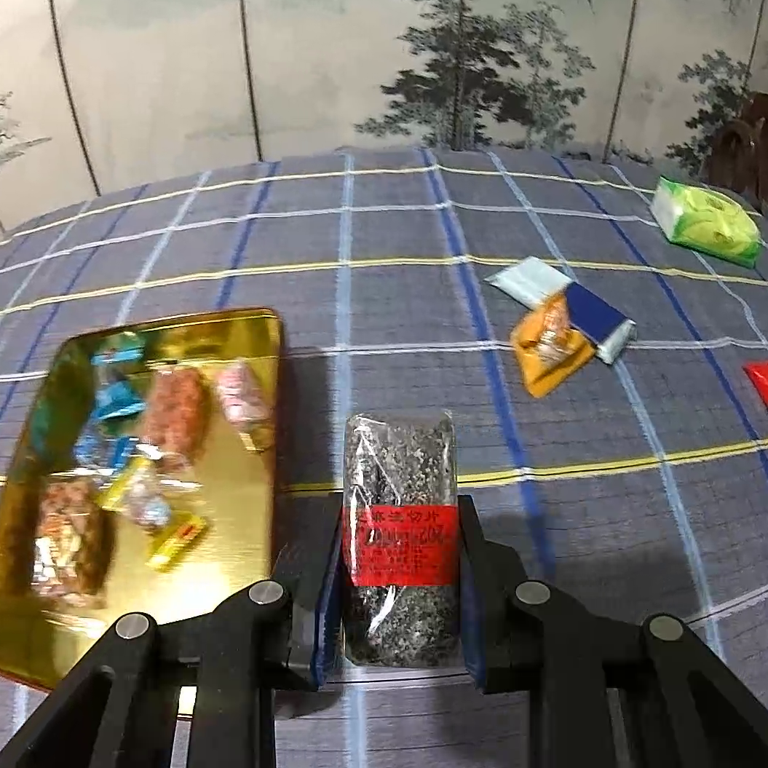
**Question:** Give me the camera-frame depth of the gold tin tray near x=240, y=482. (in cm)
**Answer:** Approx. 25.2cm

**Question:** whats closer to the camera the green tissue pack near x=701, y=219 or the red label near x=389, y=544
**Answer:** The red label

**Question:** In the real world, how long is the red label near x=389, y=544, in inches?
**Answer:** Approx. 1.0in

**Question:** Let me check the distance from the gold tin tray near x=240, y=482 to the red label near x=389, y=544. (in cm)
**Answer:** Approx. 18.7cm

